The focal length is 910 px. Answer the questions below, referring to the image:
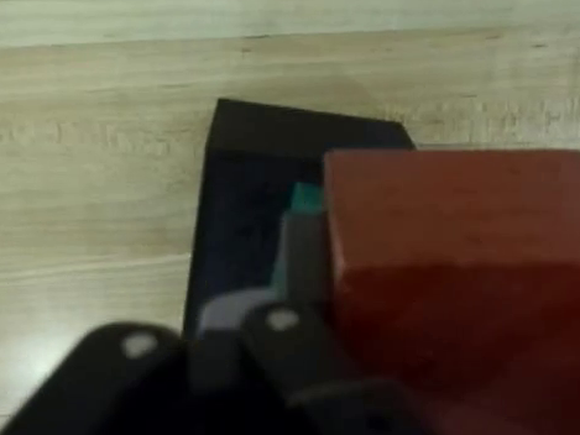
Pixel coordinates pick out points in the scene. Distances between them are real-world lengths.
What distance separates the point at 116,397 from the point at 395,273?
0.141 feet

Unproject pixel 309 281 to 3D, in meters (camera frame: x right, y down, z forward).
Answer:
(0.003, 0.010, 0.138)

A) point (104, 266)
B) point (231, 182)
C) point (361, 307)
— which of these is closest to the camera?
point (361, 307)

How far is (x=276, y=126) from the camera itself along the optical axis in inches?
11.28

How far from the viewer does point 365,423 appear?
0.314 feet

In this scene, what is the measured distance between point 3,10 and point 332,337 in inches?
9.09

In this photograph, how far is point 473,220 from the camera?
0.140 m

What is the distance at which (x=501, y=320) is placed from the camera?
130 millimetres

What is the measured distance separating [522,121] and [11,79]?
18.0 cm

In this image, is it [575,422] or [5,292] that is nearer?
[575,422]

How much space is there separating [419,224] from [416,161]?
2.6cm

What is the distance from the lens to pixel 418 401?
135mm

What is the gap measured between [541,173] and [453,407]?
4.6 centimetres

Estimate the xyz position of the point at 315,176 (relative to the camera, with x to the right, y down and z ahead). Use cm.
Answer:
(0.7, -1.2, 25.2)

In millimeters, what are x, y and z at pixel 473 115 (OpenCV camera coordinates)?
(65, -36, 320)

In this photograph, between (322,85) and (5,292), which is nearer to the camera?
(322,85)

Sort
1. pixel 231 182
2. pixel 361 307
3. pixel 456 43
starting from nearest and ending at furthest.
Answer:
pixel 361 307 → pixel 231 182 → pixel 456 43

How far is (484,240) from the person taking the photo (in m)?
0.133

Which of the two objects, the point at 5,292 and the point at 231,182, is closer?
the point at 231,182

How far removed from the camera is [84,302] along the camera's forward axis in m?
0.344

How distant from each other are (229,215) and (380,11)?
0.098 m

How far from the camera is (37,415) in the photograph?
10.3cm

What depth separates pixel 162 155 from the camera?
0.325m
